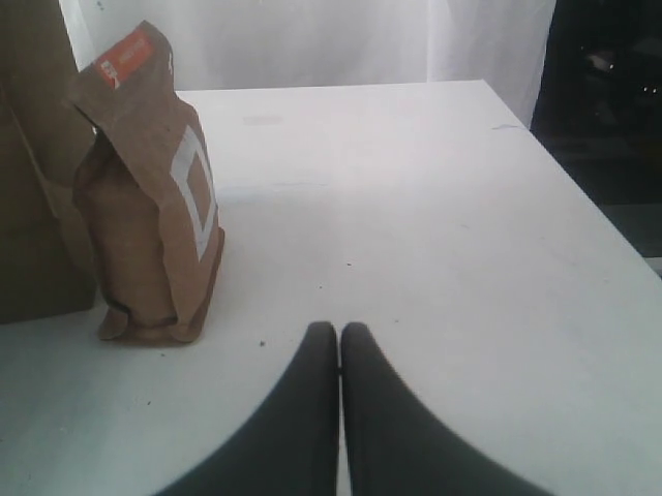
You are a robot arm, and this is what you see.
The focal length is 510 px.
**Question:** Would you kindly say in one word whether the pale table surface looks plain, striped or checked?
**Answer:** Plain

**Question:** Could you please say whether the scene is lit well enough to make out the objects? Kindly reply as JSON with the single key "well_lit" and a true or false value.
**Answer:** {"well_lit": true}

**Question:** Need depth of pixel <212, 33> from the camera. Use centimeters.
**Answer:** 75.0 centimeters

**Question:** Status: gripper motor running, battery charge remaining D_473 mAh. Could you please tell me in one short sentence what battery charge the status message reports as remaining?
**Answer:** The remaining battery charge is D_473 mAh.

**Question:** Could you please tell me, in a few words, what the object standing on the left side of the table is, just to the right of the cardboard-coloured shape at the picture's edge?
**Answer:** A brown bag with labels

